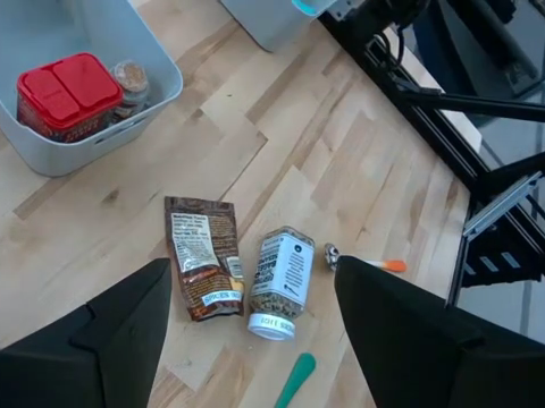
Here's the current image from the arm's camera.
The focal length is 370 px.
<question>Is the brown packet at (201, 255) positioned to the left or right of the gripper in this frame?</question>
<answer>left</answer>
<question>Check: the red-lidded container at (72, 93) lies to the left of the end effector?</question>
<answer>Yes.</answer>
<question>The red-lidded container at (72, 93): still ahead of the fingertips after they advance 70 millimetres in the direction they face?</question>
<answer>Yes.</answer>
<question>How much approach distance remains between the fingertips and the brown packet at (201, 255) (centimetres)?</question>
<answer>The brown packet at (201, 255) is 22.0 centimetres ahead.</answer>
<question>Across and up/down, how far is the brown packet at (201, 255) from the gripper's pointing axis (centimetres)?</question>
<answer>To center the brown packet at (201, 255) on the tool axis, the gripper moves 3.1 centimetres to the left and 10.9 centimetres down.</answer>
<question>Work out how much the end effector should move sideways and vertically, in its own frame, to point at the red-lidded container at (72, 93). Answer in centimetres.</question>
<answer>You'd move 11.8 centimetres to the left and 4.3 centimetres up.</answer>
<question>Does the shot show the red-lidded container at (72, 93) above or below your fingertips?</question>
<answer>In the shot, the red-lidded container at (72, 93) is above the fingertips.</answer>
